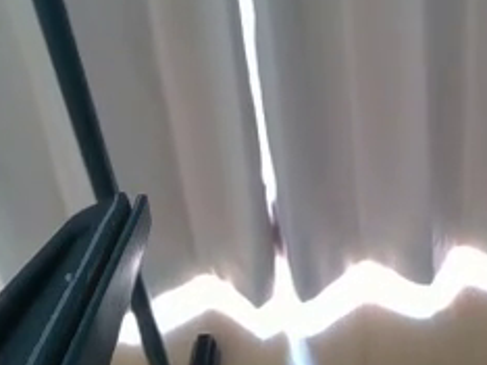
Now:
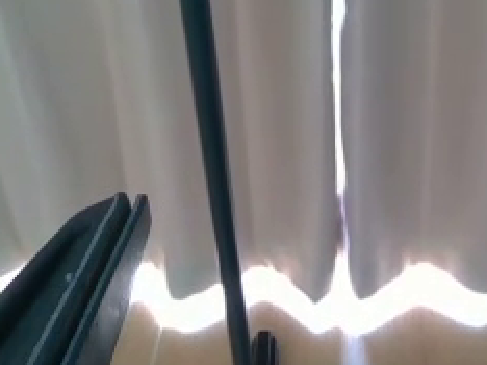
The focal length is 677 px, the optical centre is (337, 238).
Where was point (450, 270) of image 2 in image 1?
[392, 265]
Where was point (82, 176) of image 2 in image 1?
[13, 193]
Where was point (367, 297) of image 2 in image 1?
[311, 298]
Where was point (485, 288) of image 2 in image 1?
[428, 279]
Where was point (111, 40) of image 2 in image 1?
[26, 56]
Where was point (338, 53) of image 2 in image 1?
[252, 55]
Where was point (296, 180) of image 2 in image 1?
[226, 184]
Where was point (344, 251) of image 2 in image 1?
[283, 255]
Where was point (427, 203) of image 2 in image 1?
[361, 199]
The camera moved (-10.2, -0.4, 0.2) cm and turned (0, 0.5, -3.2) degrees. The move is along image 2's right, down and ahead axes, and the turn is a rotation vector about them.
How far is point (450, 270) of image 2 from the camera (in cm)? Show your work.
Match in image 1: (392, 265)
Lens distortion: small
Corrected for the turn = (392, 265) rotated by (0, -0.5, 3.2) degrees = (384, 268)
Parallax in x = 384 - 450 = -66 px
Pixels from centre = 384 - 337 = 47 px
Depth = (focal length · move right - pixels from centre · move ahead) / parallax = (677 · (-10.2) - 47 · 0.2) / (-66) = (-6905.4 - 9.4) / (-66) = -6914.8 / (-66) = 104.8 cm
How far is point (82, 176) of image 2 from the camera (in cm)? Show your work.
Match in image 1: (13, 193)
Lens distortion: small
Corrected for the turn = (13, 193) rotated by (0, -0.5, 3.2) degrees = (9, 175)
Parallax in x = 9 - 82 = -73 px
Pixels from centre = 9 - 337 = -328 px
Depth = (focal length · move right - pixels from centre · move ahead) / parallax = (677 · (-10.2) - (-328) · 0.2) / (-73) = (-6905.4 - (-65.6)) / (-73) = -6839.8 / (-73) = 93.7 cm
